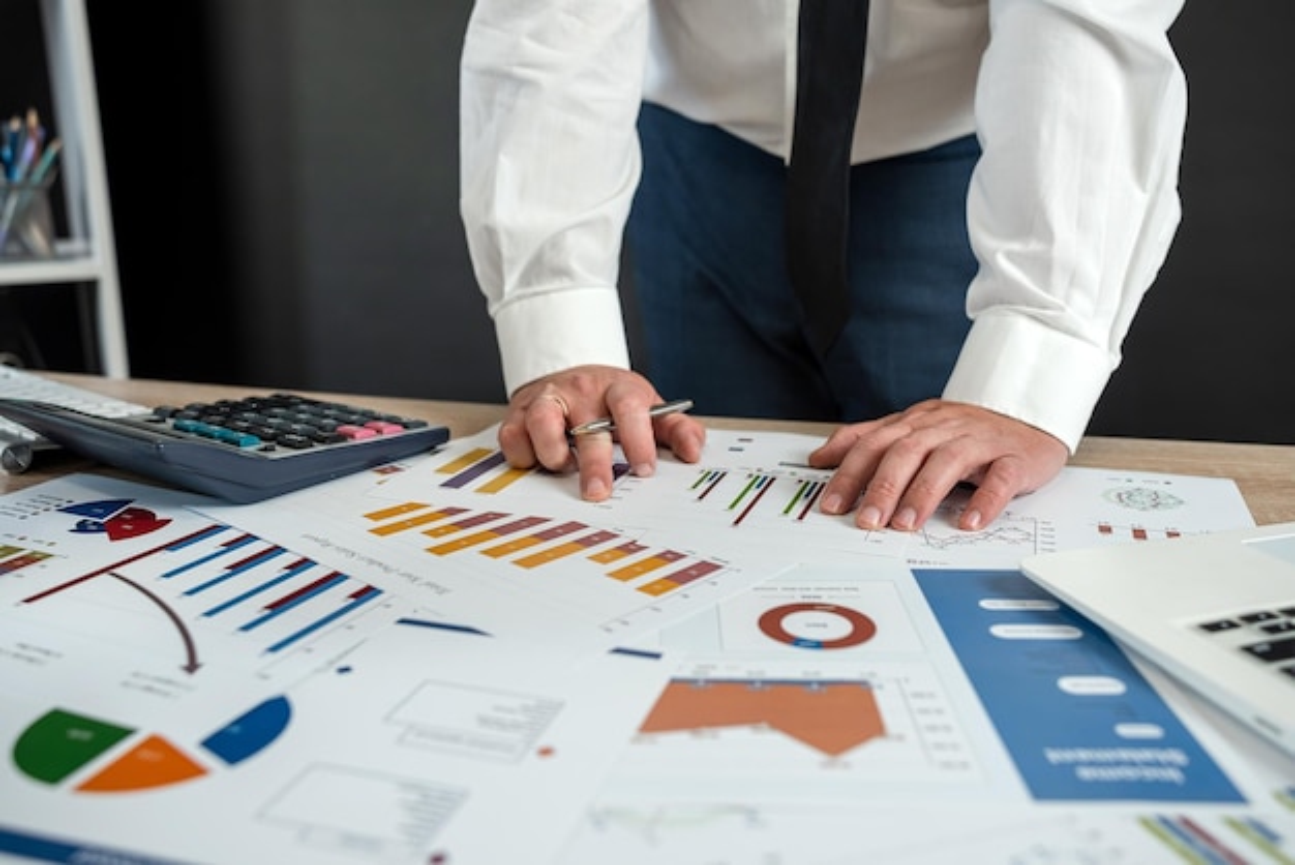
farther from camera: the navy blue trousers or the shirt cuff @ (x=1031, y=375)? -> the navy blue trousers
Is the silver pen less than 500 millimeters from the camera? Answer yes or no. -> no
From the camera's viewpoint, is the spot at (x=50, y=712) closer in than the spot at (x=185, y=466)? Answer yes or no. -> yes
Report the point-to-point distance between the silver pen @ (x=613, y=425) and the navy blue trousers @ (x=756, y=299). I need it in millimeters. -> ~422 millimeters
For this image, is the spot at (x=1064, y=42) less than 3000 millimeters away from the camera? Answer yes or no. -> yes
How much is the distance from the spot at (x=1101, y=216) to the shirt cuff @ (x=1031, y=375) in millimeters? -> ~136 millimeters
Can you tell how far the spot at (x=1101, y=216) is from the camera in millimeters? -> ~1211 millimeters
